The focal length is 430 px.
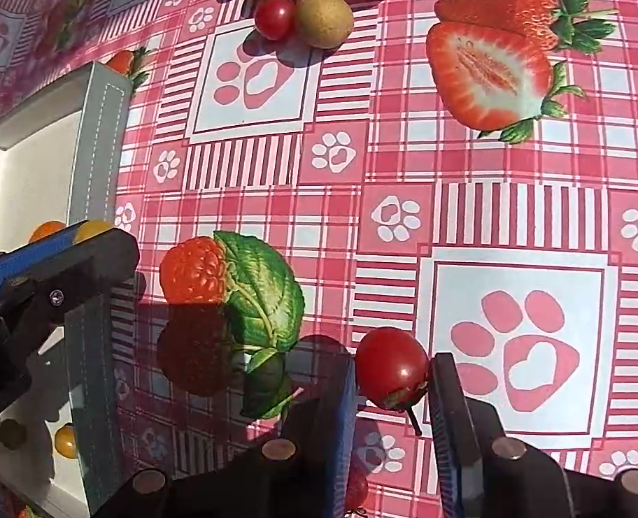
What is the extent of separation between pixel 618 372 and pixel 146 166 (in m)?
0.25

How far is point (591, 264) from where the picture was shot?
0.13 m

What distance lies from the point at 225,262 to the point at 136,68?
15.7 centimetres

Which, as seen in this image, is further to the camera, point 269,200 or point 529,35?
point 269,200

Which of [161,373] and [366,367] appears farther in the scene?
[161,373]

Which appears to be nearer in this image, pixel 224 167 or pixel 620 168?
pixel 620 168

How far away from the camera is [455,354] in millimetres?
151

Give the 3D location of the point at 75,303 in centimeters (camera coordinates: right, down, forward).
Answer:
(-8.0, 1.4, 12.5)

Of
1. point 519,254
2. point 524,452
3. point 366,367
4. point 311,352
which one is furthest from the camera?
point 311,352

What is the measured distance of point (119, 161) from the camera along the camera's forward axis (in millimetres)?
239

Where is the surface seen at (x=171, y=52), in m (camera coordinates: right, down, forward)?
(-0.096, -0.126, 0.235)

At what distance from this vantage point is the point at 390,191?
0.554ft

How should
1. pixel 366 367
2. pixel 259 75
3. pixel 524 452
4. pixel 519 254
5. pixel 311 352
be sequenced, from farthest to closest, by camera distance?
pixel 259 75 > pixel 311 352 > pixel 519 254 > pixel 366 367 > pixel 524 452

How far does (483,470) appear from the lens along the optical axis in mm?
66

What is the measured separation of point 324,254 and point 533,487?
5.17 inches

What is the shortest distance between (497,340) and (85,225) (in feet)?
0.53

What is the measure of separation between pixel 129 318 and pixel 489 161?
0.20 metres

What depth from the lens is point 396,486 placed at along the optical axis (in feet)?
0.51

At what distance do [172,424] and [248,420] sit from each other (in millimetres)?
53

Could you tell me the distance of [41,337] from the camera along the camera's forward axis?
4.21 inches

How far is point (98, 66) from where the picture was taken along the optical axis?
21.5cm

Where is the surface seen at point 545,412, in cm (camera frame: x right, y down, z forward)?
(8.1, 5.7, 13.5)

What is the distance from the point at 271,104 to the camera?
196mm
